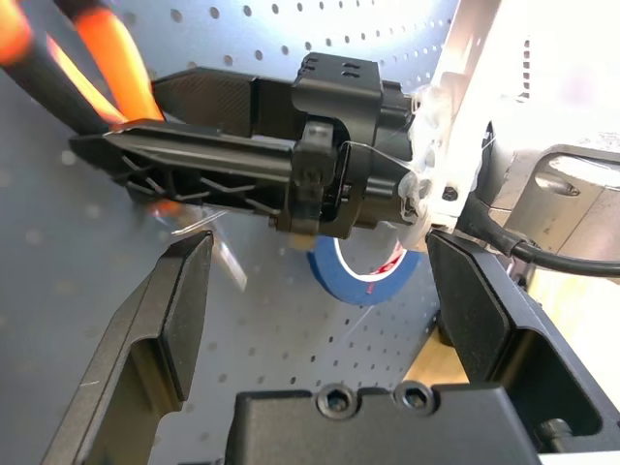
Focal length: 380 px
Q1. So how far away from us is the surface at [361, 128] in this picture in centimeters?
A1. 13.0 centimetres

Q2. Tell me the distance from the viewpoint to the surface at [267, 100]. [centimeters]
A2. 16.7 centimetres

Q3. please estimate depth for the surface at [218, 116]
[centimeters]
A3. 17.0 centimetres

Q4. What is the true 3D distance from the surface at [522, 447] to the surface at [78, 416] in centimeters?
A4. 6.9 centimetres

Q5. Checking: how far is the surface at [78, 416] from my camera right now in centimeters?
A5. 6.2 centimetres

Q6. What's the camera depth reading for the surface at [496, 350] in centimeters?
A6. 8.5 centimetres

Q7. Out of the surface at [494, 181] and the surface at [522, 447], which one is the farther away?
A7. the surface at [494, 181]

